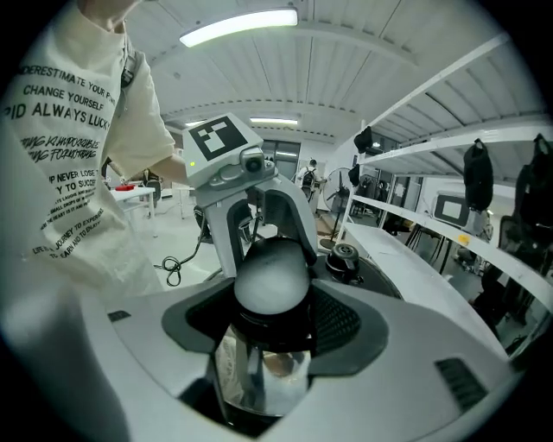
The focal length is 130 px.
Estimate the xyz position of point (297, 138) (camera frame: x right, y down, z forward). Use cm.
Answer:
(83.7, -283.8, 423.8)

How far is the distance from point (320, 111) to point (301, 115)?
1.966 ft

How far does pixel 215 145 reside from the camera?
4.91 inches

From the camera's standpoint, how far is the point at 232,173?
137 mm

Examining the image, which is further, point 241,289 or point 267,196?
point 267,196

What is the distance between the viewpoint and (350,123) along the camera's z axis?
8.916ft

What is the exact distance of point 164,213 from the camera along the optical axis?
2758 millimetres

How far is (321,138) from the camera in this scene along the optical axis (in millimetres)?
4029

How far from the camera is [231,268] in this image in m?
0.11

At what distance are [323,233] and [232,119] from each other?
290.5cm

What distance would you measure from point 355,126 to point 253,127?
3463 mm

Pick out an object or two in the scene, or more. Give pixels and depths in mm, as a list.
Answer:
- handle [270,275]: 102 mm

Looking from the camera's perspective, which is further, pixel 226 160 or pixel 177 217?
pixel 177 217

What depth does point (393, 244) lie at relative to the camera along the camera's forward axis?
1.04m

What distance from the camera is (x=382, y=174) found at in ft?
13.54

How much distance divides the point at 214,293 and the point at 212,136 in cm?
15.3

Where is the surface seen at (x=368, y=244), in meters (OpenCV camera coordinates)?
(0.844, 0.244, 1.014)

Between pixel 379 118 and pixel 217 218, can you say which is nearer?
pixel 217 218
